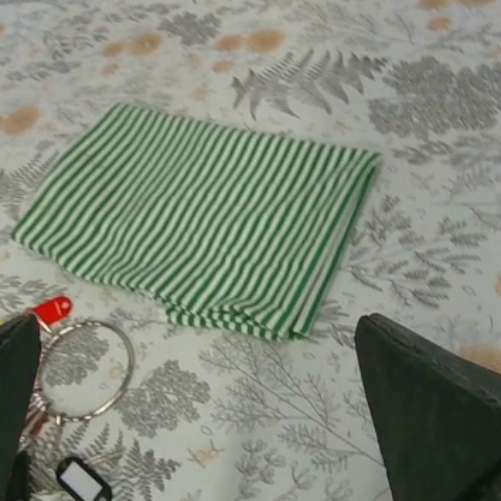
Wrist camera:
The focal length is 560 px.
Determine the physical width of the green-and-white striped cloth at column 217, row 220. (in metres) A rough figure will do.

About 0.27 metres.

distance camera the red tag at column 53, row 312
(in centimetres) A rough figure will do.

About 47 centimetres.

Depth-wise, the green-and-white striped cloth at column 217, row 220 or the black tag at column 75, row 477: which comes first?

The black tag.

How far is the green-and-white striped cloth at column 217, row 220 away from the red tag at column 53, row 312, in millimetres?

About 161 millimetres.

